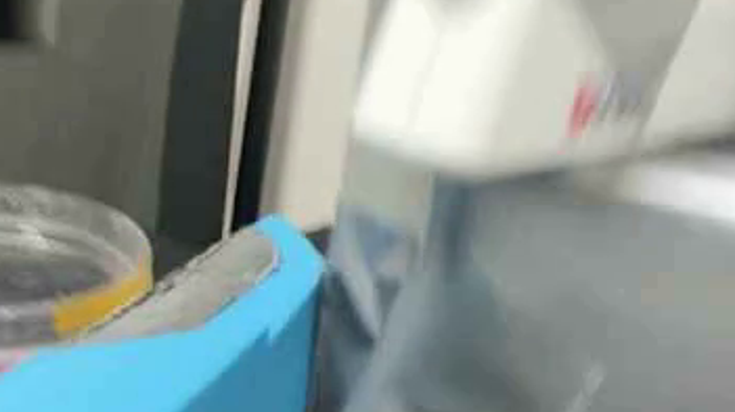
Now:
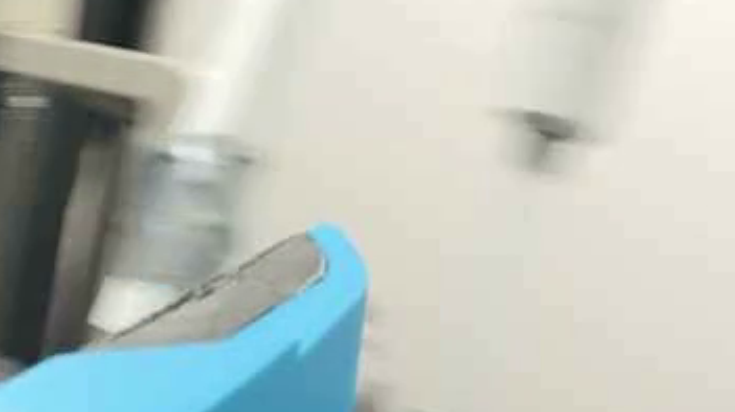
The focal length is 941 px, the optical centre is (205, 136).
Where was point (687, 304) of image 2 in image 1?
out of view
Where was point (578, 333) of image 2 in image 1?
out of view
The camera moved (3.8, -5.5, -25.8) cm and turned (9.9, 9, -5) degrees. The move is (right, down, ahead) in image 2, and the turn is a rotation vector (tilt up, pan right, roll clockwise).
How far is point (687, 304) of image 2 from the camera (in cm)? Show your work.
Match in image 1: out of view, so can't triangulate
Depth by eye ≈ 90.9 cm
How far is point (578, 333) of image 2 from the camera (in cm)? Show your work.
Match in image 1: out of view, so can't triangulate
Depth by eye ≈ 95.2 cm
